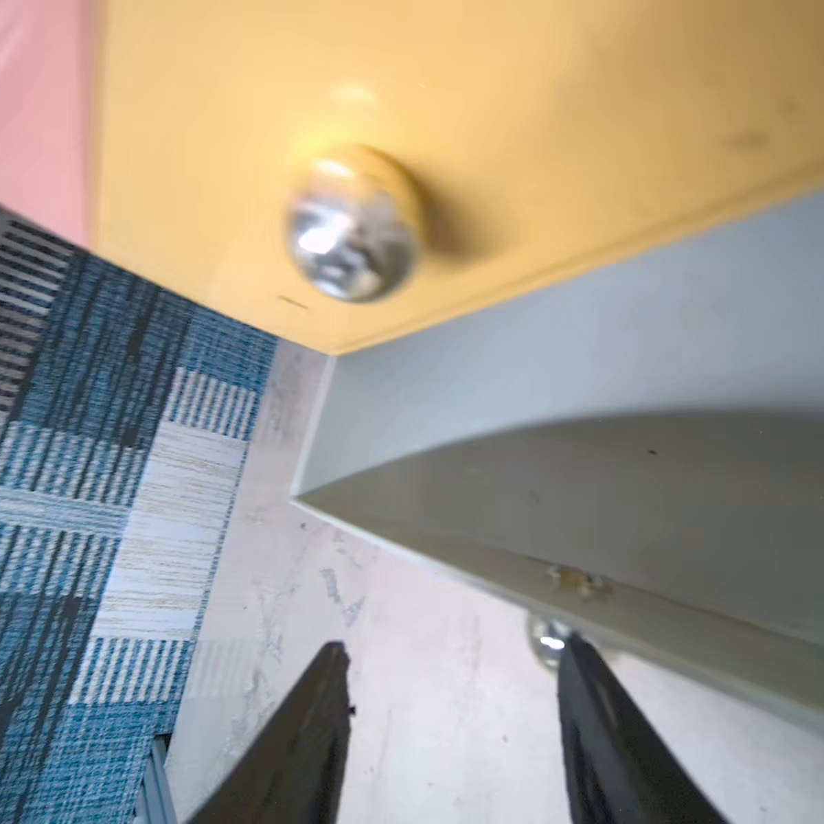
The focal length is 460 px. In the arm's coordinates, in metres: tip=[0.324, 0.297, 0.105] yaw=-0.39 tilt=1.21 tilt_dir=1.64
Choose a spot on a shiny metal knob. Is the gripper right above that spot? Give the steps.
Shiny metal knob: at (354, 210)
Spot straight below the gripper: (681, 684)
Gap right in the picture: about 0.041 m, ignoring height (the point only appears left of the landing spot because of the viewpoint)
Gap up in the picture: about 0.049 m
Picture right, in the arm's axes = (cos(yaw), sin(yaw)) = (cos(-0.39), sin(-0.39)) = (0.925, -0.380)
Picture up, in the arm's axes = (-sin(yaw), cos(yaw)) = (0.380, 0.925)
Move = gap right * picture right + gap up * picture up = 0.041 * (0.925, -0.380) + 0.049 * (0.380, 0.925) = (0.057, 0.030) m
Goal = tip + move = (0.324, 0.297) + (0.057, 0.030) = (0.381, 0.327) m
Length of the move = sqrt(0.057^2 + 0.030^2) = 0.064 m
Lined up (within 0.02 m)? 0.064 >= 0.02, so no
